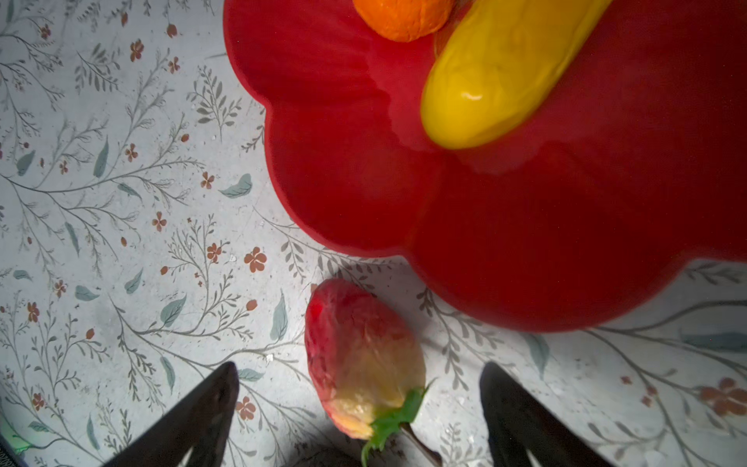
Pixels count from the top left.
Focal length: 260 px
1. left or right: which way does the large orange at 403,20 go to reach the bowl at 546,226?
right
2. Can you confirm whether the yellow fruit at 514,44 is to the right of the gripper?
yes
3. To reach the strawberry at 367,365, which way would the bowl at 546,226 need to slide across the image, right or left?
left
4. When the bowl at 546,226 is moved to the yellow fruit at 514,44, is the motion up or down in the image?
up
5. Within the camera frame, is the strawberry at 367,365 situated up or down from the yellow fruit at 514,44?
down
